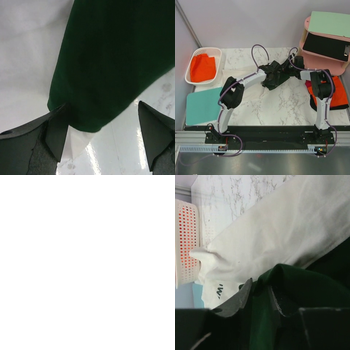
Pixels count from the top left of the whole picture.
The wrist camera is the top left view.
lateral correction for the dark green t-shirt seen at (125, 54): Right
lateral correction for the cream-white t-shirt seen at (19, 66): Left
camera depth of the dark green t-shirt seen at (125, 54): 15.8 cm
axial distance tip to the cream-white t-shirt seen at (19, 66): 4.4 cm
